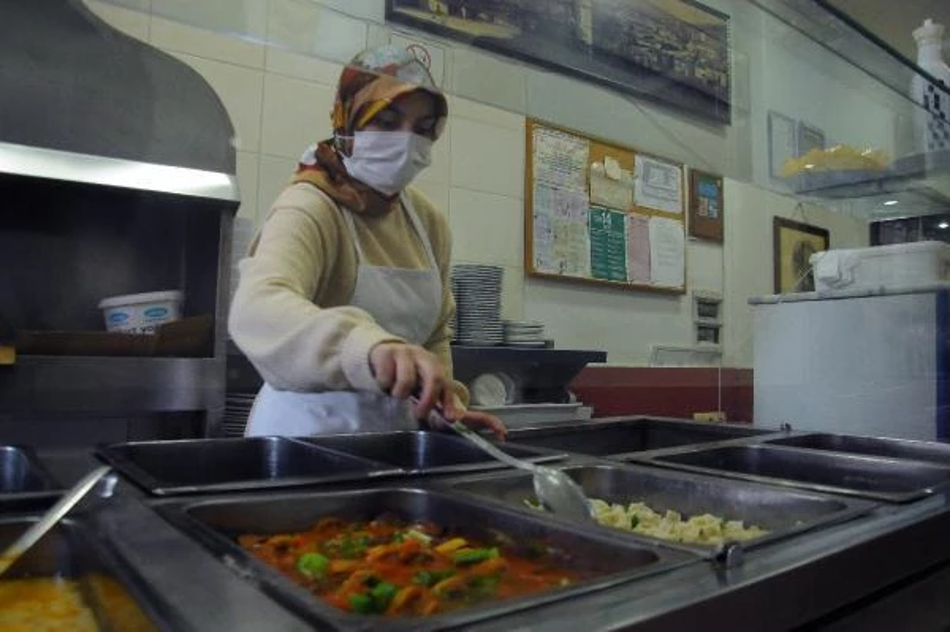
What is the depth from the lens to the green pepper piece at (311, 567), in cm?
87.4
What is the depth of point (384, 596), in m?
0.740
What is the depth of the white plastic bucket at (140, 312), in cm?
242.8
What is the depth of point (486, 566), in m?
0.883
